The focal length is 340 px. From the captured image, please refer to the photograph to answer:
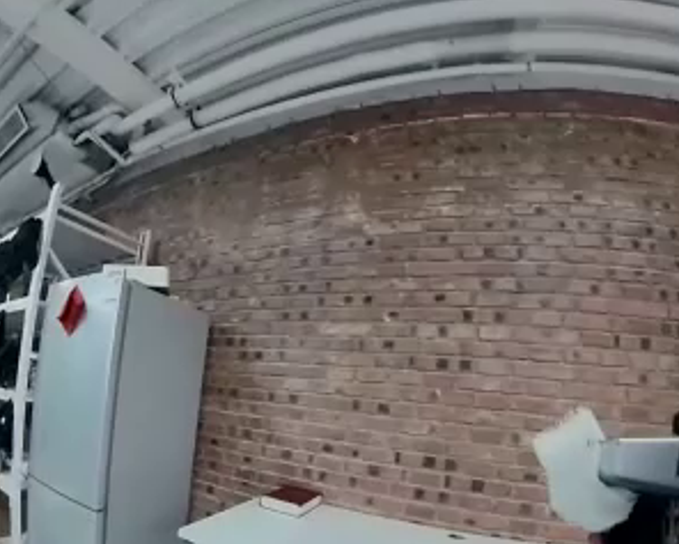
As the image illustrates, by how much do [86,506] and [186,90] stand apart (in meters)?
1.88

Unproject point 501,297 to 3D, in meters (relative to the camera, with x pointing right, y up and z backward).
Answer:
(0.597, -0.070, -1.307)

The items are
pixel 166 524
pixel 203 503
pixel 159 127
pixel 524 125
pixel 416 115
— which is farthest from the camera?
pixel 159 127

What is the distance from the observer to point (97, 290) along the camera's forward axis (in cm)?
104.4

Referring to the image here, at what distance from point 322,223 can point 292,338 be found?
21.09 inches

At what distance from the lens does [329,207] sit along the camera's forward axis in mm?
1645

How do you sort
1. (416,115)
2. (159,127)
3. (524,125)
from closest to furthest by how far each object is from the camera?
(524,125) → (416,115) → (159,127)

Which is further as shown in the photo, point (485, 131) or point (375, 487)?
point (485, 131)

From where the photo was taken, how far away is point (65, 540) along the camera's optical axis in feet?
2.36

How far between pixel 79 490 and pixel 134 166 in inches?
84.59

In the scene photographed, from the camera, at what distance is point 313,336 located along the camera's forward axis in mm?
1427

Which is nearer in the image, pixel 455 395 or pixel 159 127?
pixel 455 395

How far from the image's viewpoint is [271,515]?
3.036ft

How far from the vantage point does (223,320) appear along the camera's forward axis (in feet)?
5.17

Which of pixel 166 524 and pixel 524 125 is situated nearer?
pixel 166 524

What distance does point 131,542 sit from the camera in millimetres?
843

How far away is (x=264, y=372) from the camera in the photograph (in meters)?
1.42

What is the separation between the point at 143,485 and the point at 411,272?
134.2 centimetres

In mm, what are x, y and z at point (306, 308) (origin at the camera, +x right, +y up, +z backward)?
(-138, -152, -1484)

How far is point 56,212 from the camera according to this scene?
1.29m

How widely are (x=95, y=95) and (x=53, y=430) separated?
83.96 inches

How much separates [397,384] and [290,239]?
31.70 inches

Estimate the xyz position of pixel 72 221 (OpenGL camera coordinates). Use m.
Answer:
(-1.237, 0.328, -1.397)
